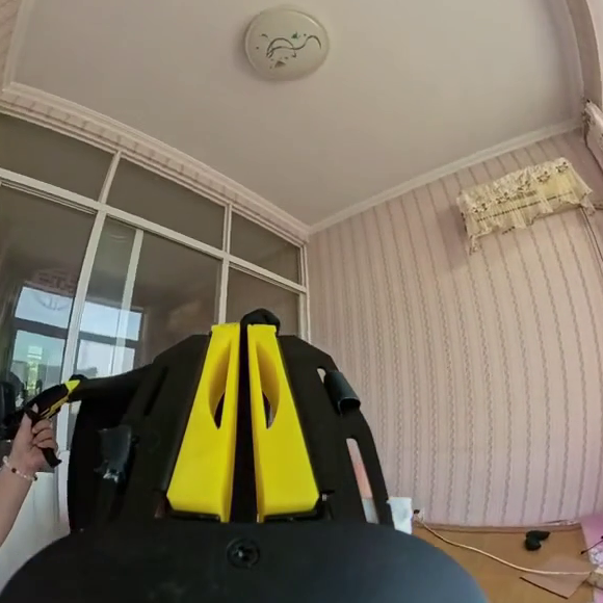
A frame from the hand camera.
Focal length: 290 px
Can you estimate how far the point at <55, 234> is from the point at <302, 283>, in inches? 86.4 in
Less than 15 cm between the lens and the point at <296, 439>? yes
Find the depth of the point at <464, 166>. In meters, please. 2.214 m
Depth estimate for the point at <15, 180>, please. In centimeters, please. 109.4 cm
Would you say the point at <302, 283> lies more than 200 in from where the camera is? no
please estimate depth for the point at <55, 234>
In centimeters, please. 131.1 cm
